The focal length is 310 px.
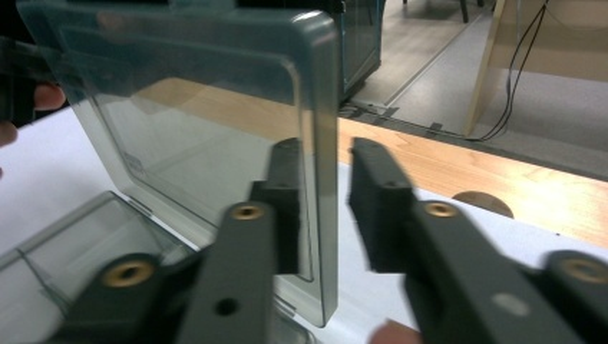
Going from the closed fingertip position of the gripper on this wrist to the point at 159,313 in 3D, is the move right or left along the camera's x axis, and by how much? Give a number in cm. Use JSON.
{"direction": "left", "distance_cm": 3.4}

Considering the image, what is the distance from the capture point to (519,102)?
5.360ft

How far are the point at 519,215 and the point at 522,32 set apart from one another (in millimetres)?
1139

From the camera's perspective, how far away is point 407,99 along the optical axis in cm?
179.8

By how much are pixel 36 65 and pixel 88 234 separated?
0.376ft

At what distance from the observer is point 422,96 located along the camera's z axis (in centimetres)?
179.6

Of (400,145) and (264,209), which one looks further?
(400,145)

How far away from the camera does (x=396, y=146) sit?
343 millimetres

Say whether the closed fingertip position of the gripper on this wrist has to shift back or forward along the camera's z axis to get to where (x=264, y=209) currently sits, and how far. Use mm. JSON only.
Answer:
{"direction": "back", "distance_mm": 39}

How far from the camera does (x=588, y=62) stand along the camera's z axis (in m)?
1.031

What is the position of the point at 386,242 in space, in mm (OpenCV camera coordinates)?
(21, 18, 79)

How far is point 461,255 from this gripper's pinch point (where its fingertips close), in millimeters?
59

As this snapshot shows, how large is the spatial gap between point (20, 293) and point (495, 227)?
33.0 cm

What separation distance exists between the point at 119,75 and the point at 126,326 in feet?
0.544

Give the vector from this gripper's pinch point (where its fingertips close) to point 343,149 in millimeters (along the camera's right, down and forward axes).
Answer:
(36, -31, 238)

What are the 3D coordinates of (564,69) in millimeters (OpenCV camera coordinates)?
(909, -357, 1078)

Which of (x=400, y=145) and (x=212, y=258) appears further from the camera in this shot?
(x=400, y=145)

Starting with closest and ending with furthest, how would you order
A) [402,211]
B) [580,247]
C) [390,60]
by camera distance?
[402,211] < [580,247] < [390,60]

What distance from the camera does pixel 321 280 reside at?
0.117m

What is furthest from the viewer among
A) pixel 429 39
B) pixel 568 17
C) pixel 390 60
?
pixel 429 39

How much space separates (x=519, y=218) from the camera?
25.3 centimetres

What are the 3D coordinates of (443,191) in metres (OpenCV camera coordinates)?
(0.129, 0.018, 0.285)

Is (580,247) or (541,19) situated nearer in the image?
(580,247)

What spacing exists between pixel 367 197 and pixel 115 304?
0.061m

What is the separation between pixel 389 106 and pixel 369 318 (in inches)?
66.84

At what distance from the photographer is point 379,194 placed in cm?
7.6

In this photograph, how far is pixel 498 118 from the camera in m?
1.547
